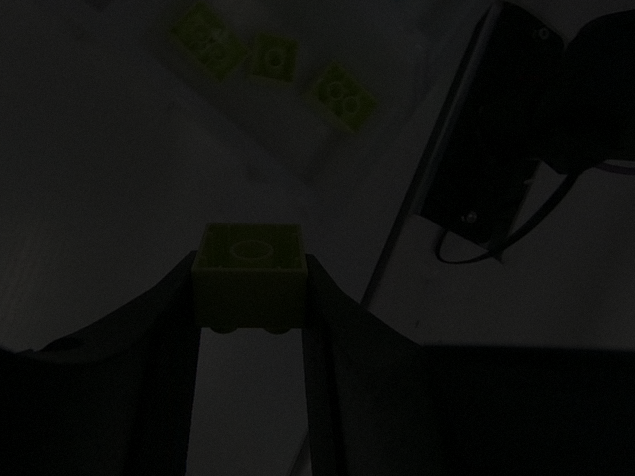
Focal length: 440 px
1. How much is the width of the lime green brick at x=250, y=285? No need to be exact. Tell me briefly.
Around 32 mm, I'd say.
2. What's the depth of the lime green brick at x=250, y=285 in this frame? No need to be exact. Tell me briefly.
123 mm or so.
